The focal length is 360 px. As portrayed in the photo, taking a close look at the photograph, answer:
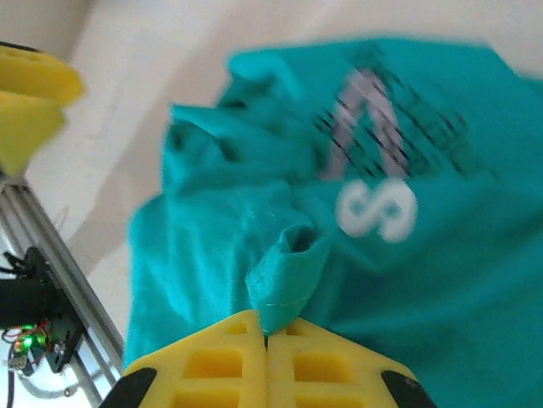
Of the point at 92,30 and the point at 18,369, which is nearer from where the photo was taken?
the point at 18,369

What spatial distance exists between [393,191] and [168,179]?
0.15 meters

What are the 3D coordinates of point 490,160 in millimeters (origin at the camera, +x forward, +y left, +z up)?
(173, -105, 21)

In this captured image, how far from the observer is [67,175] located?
0.51 m

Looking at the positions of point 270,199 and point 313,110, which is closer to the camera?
point 270,199

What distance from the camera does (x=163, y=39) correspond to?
42.4cm

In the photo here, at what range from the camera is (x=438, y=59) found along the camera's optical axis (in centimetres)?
18.9

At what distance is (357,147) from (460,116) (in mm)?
54

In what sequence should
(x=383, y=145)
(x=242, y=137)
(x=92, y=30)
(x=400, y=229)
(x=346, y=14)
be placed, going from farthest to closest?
(x=92, y=30) > (x=346, y=14) > (x=242, y=137) > (x=383, y=145) > (x=400, y=229)

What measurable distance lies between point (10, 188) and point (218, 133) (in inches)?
23.68

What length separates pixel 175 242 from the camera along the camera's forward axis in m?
0.20

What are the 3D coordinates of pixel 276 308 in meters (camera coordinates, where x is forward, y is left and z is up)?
(0.077, -0.001, -0.022)

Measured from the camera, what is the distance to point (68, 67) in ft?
0.69

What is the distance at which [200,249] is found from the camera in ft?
0.61

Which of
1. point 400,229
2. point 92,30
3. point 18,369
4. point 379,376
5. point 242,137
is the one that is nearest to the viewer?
point 379,376

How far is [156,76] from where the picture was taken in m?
0.42

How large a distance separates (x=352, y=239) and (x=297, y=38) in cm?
20.9

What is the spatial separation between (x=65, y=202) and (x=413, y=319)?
488 mm

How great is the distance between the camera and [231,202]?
0.611ft

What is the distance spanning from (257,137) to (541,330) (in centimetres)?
17.0

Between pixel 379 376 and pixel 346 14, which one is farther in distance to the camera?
pixel 346 14

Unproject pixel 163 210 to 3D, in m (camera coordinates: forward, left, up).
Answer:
(0.224, 0.068, -0.004)

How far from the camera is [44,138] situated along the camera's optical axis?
17.7cm
